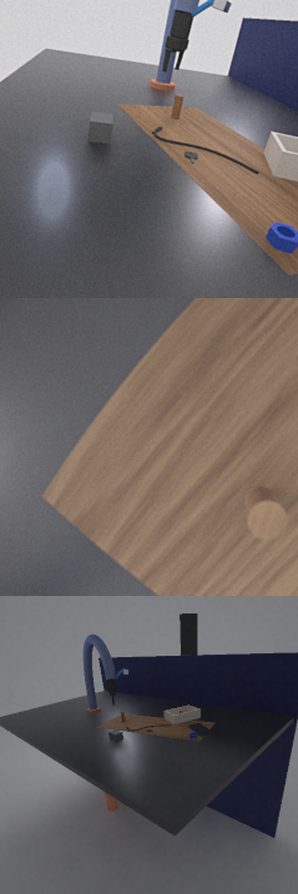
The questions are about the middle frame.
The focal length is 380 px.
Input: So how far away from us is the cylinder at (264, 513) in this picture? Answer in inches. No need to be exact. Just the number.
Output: 7
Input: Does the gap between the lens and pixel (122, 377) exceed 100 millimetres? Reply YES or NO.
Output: YES
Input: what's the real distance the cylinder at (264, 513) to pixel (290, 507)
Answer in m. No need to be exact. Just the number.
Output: 0.06
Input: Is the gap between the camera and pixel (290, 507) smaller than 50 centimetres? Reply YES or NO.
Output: YES
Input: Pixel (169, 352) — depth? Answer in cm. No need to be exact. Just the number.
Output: 26
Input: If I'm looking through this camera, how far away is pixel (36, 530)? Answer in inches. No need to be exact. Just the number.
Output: 11
